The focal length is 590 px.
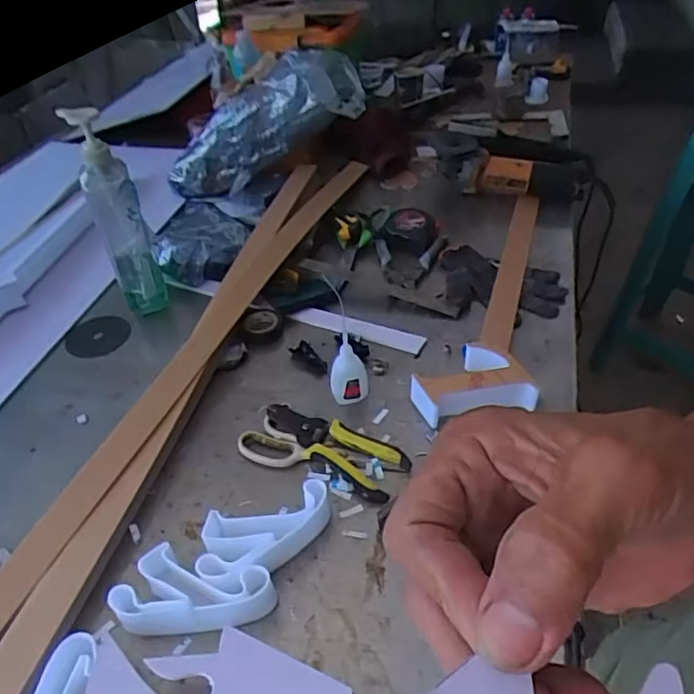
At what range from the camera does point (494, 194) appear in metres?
1.11

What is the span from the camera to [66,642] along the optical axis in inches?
19.03

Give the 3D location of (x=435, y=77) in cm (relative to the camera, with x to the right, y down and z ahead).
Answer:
(21.7, -66.0, 143.3)

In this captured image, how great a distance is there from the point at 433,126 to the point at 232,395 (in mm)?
856

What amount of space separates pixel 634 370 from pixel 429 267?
117.8 centimetres

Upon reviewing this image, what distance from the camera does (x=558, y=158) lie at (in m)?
1.15

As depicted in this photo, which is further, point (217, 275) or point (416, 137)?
point (416, 137)

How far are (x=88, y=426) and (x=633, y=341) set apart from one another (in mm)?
1572

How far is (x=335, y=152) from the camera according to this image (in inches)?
44.46

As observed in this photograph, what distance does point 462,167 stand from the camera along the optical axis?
1069 millimetres

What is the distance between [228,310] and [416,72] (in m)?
0.86

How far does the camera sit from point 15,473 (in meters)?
0.66

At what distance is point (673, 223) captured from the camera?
1.54 m

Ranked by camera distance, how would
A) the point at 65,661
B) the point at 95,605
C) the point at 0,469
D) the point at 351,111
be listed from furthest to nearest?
the point at 351,111, the point at 0,469, the point at 95,605, the point at 65,661

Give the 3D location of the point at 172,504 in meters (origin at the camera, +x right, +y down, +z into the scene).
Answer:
(-0.186, 0.168, 0.624)

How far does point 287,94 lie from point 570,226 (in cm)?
57.0

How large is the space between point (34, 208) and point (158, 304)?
0.26 metres

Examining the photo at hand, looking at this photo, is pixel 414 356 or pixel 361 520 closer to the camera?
pixel 361 520

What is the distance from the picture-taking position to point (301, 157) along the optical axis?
1114 mm

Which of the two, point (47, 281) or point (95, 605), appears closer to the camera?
point (95, 605)

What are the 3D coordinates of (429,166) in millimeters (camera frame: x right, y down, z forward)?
(165, -364, 1179)

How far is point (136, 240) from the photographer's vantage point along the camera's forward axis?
0.80 m

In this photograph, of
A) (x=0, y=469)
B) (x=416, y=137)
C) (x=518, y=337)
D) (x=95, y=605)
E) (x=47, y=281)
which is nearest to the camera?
(x=95, y=605)
